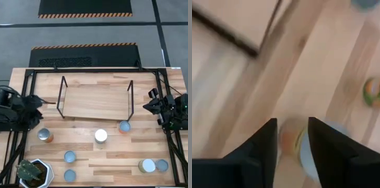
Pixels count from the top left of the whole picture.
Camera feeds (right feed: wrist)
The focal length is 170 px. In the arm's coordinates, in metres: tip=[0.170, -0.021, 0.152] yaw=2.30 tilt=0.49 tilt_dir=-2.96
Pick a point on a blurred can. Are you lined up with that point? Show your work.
Blurred can: at (292, 143)
Where the gripper would land: (255, 114)
Offset right in the image: about 0.062 m
Offset up in the image: about -0.050 m
Image right, in the arm's axes = (cos(yaw), sin(yaw)) = (cos(2.30), sin(2.30)) = (-0.666, 0.746)
Image up, in the arm's axes = (-sin(yaw), cos(yaw)) = (-0.746, -0.666)
Move = offset right * image right + offset up * image up = 0.062 * (-0.666, 0.746) + (-0.050) * (-0.746, -0.666) = (-0.004, 0.080) m
Goal = tip + move = (0.170, -0.021) + (-0.004, 0.080) = (0.166, 0.059) m
Distance to move = sqrt((-0.004)^2 + 0.080^2) = 0.080 m
Lined up (within 0.02 m)? 0.080 >= 0.02, so no
